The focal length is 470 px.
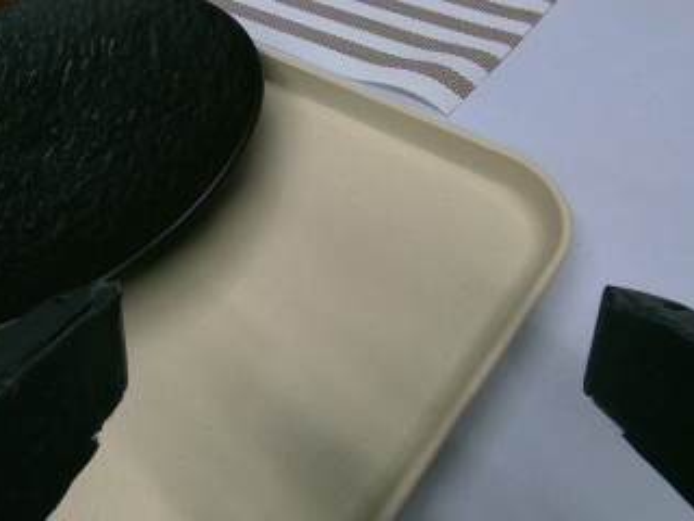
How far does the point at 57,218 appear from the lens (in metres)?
0.171

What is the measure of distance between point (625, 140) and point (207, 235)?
0.170 meters

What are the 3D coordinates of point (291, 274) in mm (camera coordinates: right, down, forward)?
(-20, 5, 164)

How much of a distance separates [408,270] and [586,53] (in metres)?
0.151

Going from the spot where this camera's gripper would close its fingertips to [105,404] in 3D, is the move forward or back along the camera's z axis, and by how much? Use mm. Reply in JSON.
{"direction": "back", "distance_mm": 36}

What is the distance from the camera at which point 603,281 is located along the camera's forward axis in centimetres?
16.2

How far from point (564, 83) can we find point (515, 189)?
0.251 ft

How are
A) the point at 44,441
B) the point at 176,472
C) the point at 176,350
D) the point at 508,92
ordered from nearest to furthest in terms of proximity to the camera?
the point at 44,441 → the point at 176,472 → the point at 176,350 → the point at 508,92

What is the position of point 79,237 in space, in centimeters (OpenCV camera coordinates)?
(-9.8, -0.8, 16.4)

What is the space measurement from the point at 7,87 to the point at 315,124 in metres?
0.153

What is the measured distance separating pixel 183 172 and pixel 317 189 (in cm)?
5.2

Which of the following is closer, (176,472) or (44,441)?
(44,441)

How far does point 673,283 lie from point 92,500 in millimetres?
190

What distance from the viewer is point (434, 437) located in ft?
0.409

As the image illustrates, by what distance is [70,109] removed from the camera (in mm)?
204

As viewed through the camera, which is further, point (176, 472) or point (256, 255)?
point (256, 255)

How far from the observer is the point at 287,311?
0.156m

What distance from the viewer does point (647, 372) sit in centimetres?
7.8

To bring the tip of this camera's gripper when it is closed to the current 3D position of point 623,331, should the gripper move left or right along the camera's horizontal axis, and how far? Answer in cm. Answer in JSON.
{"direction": "right", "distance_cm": 4.6}

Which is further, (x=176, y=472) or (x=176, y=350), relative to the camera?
(x=176, y=350)

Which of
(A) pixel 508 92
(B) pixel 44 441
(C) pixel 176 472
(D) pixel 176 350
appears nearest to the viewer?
(B) pixel 44 441

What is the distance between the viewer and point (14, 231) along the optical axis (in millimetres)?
169

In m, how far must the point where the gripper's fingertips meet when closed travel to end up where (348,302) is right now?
0.045

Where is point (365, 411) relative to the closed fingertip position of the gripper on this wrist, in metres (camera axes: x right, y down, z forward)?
(0.006, 0.037, 0.025)

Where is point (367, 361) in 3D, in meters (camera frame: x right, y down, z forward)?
(0.006, 0.031, 0.146)

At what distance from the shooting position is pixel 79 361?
0.225 ft

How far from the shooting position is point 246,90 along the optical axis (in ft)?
0.621
